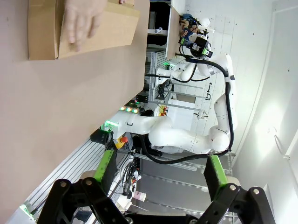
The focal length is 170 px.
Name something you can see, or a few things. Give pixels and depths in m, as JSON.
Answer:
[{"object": "box", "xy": [111, 30], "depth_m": 0.415}]

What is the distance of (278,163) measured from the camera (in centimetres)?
198.7

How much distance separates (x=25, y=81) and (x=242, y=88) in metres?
3.651

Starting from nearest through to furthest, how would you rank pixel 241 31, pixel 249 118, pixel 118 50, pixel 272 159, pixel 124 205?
pixel 118 50, pixel 124 205, pixel 272 159, pixel 241 31, pixel 249 118

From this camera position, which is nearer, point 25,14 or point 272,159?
point 25,14

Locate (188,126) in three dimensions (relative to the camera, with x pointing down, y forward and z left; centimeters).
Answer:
(15.4, 217.3, -52.2)

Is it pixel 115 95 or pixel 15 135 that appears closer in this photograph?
pixel 15 135

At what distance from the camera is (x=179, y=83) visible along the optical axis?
122.57 inches

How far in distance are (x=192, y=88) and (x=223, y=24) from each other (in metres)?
1.468

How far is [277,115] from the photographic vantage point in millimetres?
2295

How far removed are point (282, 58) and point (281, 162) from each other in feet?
5.892

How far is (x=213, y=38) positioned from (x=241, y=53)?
636 mm

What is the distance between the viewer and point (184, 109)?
2093 millimetres

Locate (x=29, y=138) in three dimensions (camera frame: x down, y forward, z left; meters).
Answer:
(0.059, 0.344, 0.296)

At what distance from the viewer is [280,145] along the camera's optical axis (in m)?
2.029

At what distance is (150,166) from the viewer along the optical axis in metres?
3.423

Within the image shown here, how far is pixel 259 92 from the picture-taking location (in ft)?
9.998

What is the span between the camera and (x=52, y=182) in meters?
0.614
